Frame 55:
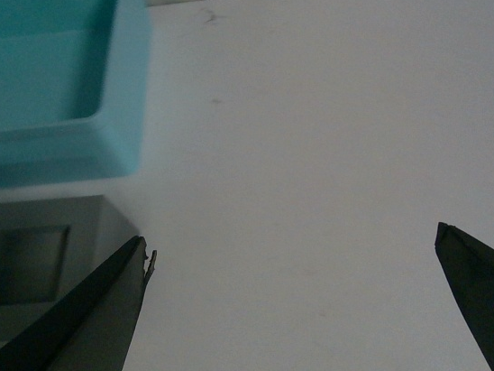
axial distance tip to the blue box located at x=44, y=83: 337 millimeters
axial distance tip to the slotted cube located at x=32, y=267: 98 millimeters
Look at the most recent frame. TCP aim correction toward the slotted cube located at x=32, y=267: 157 millimeters left; 118 millimeters down
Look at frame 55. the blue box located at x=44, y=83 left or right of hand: Left
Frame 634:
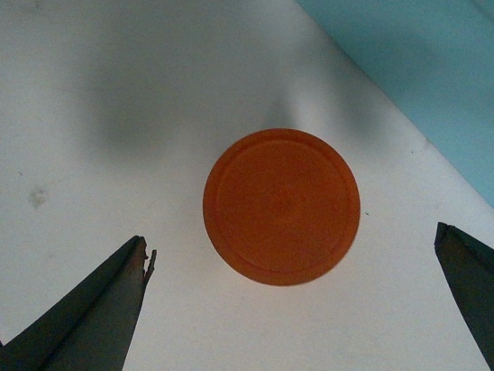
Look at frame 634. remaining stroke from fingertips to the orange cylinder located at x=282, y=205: 7 millimeters
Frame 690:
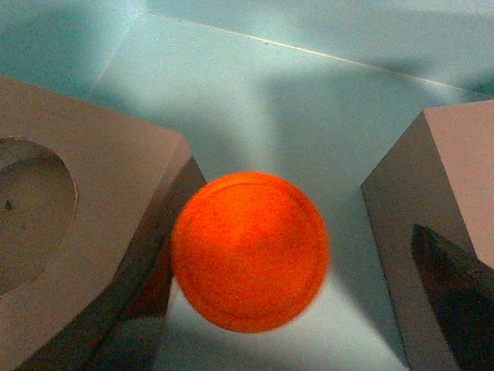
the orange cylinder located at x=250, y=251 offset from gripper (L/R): 7 millimeters left
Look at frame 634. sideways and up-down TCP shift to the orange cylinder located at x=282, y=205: 2 millimeters right; 6 millimeters up
